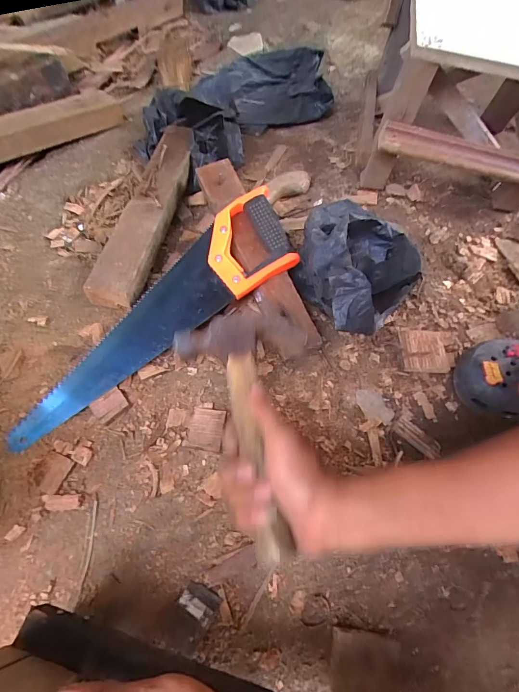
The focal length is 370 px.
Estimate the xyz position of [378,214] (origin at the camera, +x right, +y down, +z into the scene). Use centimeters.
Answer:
(20.1, -22.2, 62.9)

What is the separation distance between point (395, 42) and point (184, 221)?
54.0cm

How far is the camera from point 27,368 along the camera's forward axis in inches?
17.89

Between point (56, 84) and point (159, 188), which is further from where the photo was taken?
point (56, 84)

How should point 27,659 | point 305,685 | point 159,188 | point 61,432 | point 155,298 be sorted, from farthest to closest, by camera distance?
point 159,188
point 155,298
point 61,432
point 305,685
point 27,659

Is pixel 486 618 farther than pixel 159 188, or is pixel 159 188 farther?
pixel 159 188

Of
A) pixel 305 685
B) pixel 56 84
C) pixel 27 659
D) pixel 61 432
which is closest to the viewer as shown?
pixel 27 659

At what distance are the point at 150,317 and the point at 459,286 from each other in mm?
474

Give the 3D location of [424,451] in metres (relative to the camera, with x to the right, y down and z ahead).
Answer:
(0.195, 0.125, 0.439)

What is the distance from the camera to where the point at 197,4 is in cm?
85.6

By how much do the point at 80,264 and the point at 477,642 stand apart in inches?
25.51

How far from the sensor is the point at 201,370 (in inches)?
18.40

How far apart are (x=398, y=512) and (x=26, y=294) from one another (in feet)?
1.690

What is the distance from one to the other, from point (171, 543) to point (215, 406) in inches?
5.93

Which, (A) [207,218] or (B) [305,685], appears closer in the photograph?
(B) [305,685]

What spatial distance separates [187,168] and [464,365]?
1.648 ft

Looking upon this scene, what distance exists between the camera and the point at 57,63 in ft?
2.020

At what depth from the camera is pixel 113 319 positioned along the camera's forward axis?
1.626 feet

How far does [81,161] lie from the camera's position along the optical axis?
620 mm

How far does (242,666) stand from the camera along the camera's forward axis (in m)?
0.340

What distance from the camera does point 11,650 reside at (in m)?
0.266

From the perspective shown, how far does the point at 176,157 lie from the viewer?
0.590 m

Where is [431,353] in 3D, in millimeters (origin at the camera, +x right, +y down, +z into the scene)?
(230, 10, 497)
